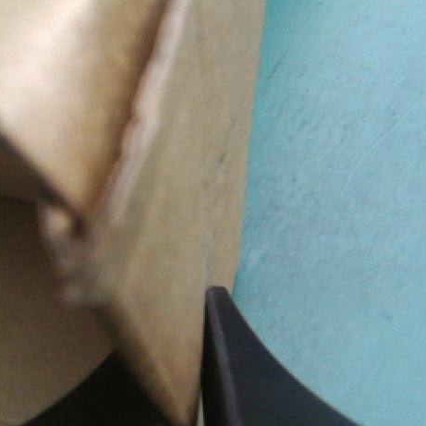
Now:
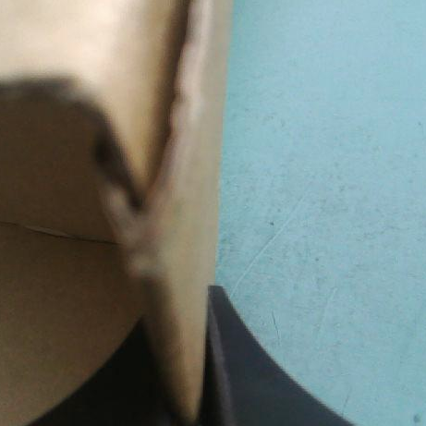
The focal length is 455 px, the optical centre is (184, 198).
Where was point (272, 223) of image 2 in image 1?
[393, 113]
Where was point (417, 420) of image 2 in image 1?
out of view
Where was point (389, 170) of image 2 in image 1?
out of view
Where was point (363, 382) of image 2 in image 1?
out of view
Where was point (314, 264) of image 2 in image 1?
out of view
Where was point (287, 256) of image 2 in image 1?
[409, 141]
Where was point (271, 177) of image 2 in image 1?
[392, 75]
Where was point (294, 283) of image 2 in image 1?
[415, 164]
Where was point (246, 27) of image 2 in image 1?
out of view
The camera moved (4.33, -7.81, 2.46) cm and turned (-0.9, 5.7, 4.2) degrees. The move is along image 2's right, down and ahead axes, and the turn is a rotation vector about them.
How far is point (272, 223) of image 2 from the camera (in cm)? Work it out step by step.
Match in image 1: (393, 113)
Lens distortion: small
Corrected for the turn = (393, 113) rotated by (0.9, -5.7, -4.2) degrees = (334, 96)
Disparity in y = 96 - 223 = -127 px
Pixels from centre = 96 - 198 = -102 px
Depth = (focal length * move down - pixels from centre * move ahead) / disparity = (455 * (-7.81) - (-102) * 2.46) / (-127) = (-3553.55 - (-250.92)) / (-127) = -3302.63 / (-127) = 26.0 cm
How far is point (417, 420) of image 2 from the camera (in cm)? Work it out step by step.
Match in image 1: out of view, so can't triangulate
Depth: about 21.7 cm
